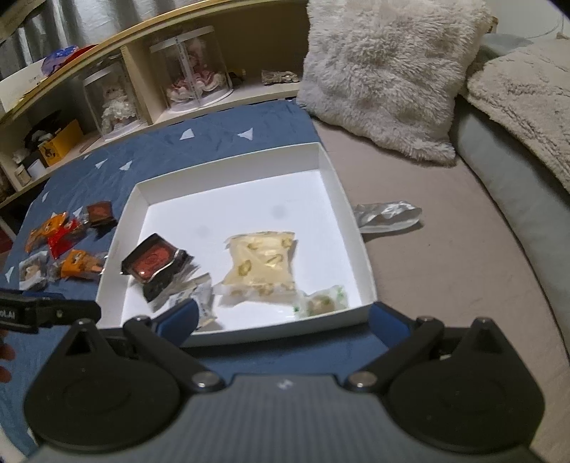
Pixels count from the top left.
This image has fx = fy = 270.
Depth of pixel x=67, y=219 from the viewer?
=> Its depth is about 42.6 centimetres.
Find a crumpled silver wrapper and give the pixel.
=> x=388, y=213
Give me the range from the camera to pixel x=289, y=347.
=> Maybe 24.8 centimetres.
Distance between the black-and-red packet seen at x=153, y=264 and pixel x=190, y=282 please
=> approx 5.7 centimetres
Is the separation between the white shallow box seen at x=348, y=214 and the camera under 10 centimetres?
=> No.
